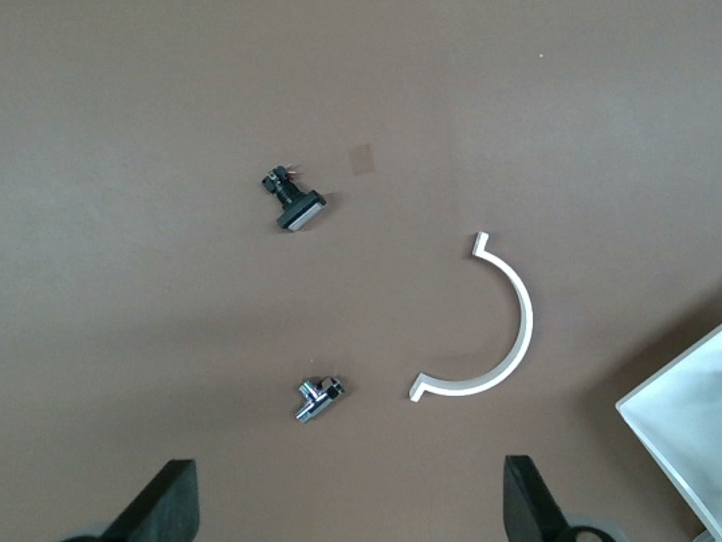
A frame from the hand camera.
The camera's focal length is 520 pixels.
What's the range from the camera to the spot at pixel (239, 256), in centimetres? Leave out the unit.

57

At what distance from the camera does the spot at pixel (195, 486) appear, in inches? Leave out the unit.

6

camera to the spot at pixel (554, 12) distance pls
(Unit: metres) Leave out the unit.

0.52

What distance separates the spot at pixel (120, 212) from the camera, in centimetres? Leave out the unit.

57

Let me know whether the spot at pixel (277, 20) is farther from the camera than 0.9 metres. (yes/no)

no

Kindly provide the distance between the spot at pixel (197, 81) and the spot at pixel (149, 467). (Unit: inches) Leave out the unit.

17

